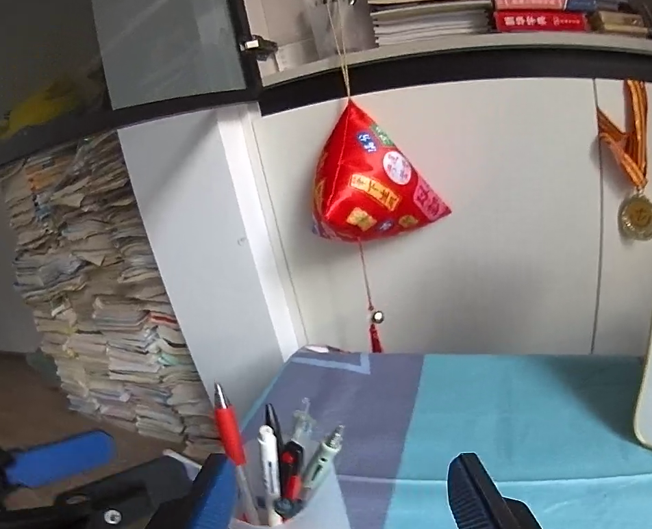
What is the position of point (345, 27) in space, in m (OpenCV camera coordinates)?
(0.026, -0.382, 0.595)

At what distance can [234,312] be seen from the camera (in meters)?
0.754

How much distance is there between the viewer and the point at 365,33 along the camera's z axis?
23.99 inches

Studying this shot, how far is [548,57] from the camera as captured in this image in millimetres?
479

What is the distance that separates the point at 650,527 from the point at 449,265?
48.1 cm

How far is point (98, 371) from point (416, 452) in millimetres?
1236

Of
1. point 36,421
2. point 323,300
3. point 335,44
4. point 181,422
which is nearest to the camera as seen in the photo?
point 335,44

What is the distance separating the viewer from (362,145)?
1.740 ft

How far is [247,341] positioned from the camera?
769 millimetres

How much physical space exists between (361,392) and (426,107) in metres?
0.398

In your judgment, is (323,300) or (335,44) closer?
(335,44)

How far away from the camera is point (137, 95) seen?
45.7 cm

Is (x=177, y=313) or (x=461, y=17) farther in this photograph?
(x=177, y=313)

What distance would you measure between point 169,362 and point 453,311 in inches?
29.39

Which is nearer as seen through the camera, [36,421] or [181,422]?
[181,422]

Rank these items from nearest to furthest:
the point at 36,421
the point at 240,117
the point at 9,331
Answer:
the point at 240,117 < the point at 36,421 < the point at 9,331

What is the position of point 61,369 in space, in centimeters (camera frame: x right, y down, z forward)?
(-101.0, 34.5, 134.5)

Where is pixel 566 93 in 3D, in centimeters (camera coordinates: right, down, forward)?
(31.5, -25.0, 47.6)

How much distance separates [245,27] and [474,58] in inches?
14.04

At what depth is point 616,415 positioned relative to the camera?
0.301m

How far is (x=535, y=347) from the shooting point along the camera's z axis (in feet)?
2.047

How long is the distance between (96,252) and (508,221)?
0.957 m

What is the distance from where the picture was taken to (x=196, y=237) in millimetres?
716
